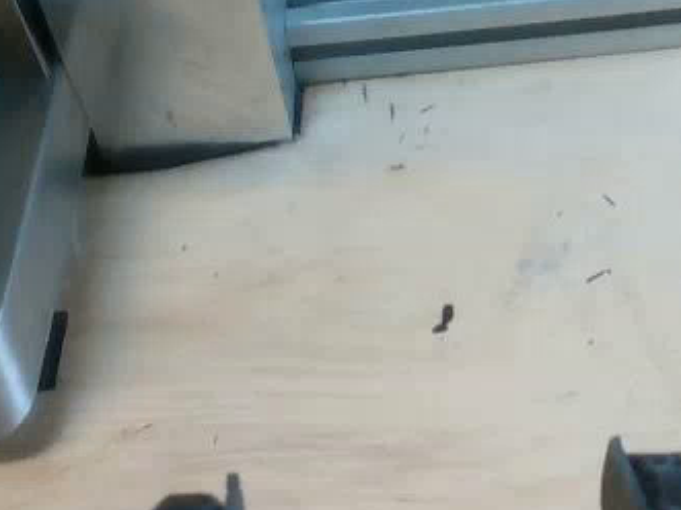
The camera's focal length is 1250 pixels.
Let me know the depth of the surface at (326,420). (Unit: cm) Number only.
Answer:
41.2
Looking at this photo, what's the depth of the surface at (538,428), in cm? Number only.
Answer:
39.5
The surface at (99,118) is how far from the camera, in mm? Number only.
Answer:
496
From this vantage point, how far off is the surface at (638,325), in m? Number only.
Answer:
0.417
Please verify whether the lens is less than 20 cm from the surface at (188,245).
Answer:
Nope
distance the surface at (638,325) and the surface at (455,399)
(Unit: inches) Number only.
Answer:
2.7
